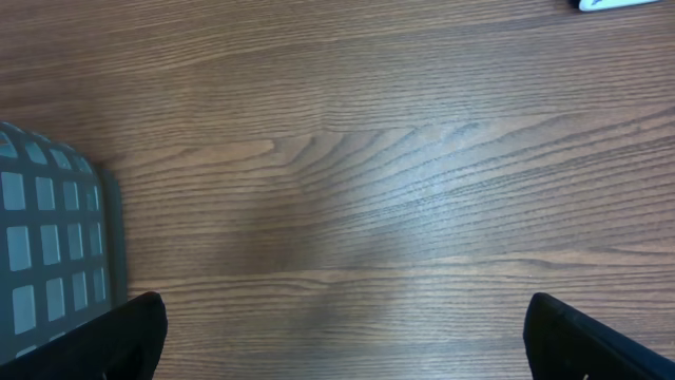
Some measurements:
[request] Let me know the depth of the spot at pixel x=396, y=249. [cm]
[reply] 31 cm
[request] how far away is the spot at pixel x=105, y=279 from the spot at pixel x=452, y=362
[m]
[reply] 0.30 m
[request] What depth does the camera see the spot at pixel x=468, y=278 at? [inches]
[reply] 12 in
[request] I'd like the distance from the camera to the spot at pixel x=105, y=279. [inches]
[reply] 11 in
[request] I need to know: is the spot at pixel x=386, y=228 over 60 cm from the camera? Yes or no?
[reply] No
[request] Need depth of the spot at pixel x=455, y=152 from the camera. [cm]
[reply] 31 cm
